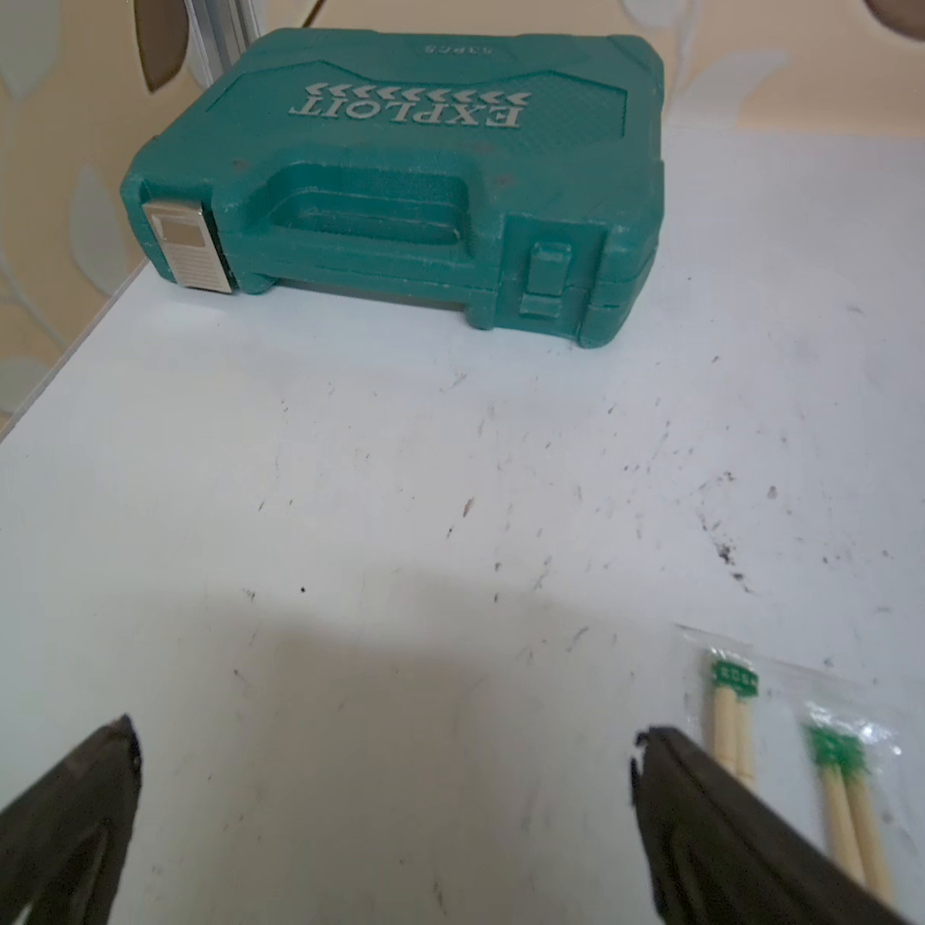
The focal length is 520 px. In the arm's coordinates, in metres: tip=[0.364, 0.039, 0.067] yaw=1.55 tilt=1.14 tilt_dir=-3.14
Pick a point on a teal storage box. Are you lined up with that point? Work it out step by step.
Teal storage box: pixel (444, 168)
Spot straight below the gripper: (400, 802)
Offset right in the image ~ 0.024 m
Offset up in the image ~ 0.220 m
Image right, in the arm's axes = (cos(yaw), sin(yaw)) = (cos(1.55), sin(1.55)) = (0.021, 1.000)
Image up, in the arm's axes = (-sin(yaw), cos(yaw)) = (-1.000, 0.021)
Move = offset right * image right + offset up * image up = 0.024 * (0.021, 1.000) + 0.220 * (-1.000, 0.021) = (-0.219, 0.029) m
Target = tip + move = (0.364, 0.039) + (-0.219, 0.029) = (0.145, 0.068) m
Length of the move = sqrt((-0.219)**2 + 0.029**2) = 0.221 m
Lined up (within 0.02 m)? 0.221 >= 0.02, so no
